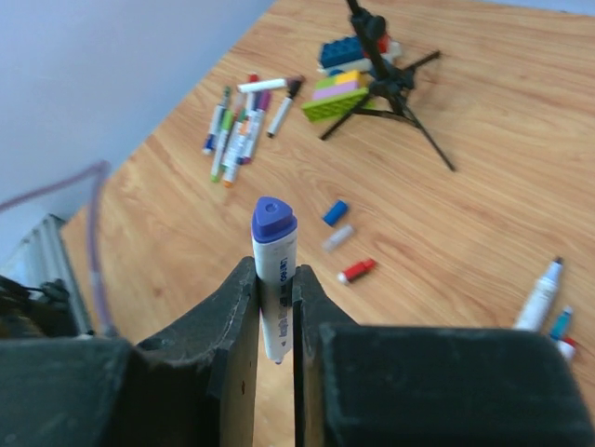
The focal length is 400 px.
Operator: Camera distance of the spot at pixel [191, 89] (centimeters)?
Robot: ~80.0 cm.
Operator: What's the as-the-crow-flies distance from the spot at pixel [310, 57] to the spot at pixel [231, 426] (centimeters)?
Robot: ~65.9 cm.
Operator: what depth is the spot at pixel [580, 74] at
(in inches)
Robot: ~16.2 in.
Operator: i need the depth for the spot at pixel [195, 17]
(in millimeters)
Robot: ~787 mm.
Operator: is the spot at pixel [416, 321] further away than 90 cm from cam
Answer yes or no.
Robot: No.
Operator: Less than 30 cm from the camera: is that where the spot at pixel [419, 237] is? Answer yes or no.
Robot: No.
